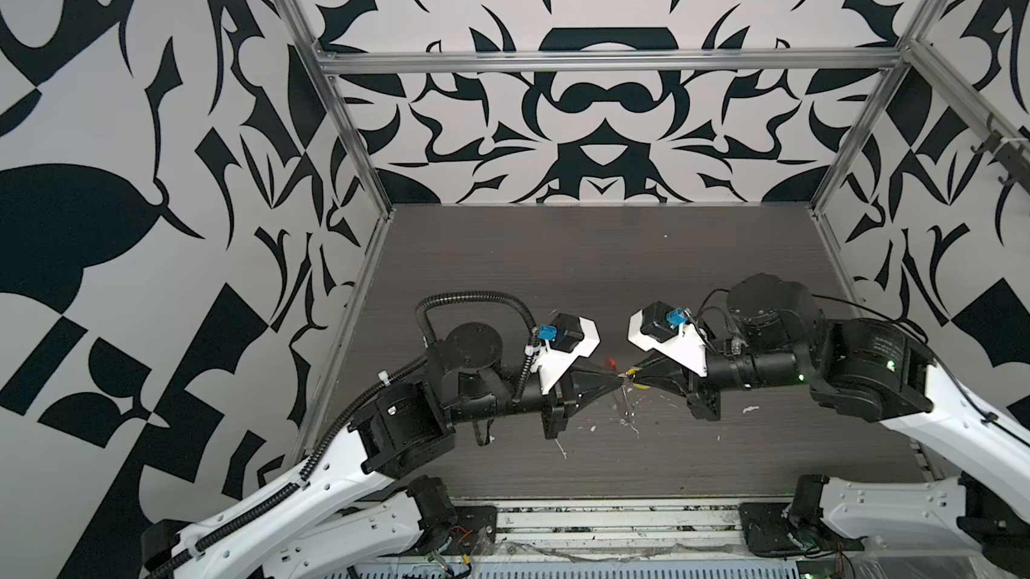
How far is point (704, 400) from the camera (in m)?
0.48
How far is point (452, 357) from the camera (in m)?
0.44
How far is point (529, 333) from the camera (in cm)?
47.7
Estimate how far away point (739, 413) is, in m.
0.88
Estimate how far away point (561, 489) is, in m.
0.80
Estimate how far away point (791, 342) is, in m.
0.42
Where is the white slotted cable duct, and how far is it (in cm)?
(783, 573), 71.4 cm
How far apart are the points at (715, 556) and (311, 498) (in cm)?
60.9
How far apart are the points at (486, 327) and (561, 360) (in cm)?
8.6
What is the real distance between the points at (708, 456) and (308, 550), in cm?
62.0
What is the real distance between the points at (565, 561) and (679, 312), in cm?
52.7
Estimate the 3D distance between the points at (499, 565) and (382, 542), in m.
0.21
